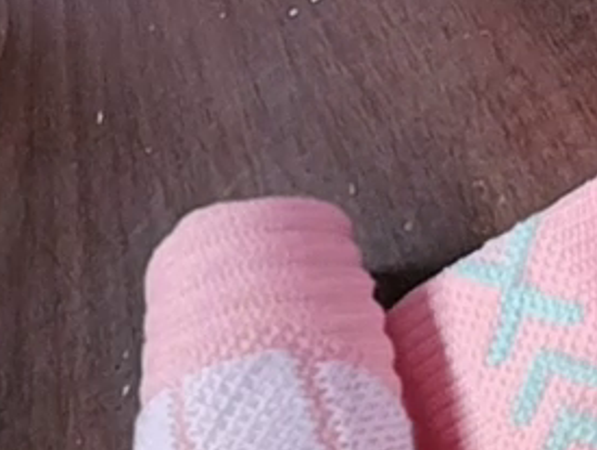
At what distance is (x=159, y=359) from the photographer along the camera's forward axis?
3.44 inches

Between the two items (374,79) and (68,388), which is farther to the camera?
(68,388)

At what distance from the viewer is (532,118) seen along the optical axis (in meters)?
0.109

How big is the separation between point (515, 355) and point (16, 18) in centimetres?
19.7

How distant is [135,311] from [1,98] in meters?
0.104

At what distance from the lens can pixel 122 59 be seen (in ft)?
0.584

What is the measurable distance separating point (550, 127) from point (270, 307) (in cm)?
5.3

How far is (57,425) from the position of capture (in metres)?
0.154

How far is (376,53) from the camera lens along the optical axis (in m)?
0.131

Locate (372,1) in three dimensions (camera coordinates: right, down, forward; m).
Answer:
(0.014, -0.042, 0.135)

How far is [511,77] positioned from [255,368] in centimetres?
6.4

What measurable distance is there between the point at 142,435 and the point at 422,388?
0.037 m

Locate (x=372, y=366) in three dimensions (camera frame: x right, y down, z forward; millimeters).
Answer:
(9, 16, 85)

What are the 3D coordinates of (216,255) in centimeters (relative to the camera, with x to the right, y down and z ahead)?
(-1.0, 0.4, 8.9)

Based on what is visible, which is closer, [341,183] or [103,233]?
[341,183]

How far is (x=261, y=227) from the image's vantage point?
90 millimetres

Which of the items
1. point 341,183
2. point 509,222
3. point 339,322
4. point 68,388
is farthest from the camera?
point 68,388

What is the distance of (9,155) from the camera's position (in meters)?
0.199

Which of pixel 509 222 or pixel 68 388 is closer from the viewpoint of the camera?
pixel 509 222

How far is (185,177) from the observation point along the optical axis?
5.94 inches

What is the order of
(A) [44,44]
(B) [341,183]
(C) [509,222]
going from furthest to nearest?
(A) [44,44] → (B) [341,183] → (C) [509,222]

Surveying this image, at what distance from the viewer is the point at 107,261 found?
159mm

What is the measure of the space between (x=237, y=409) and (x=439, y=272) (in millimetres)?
45
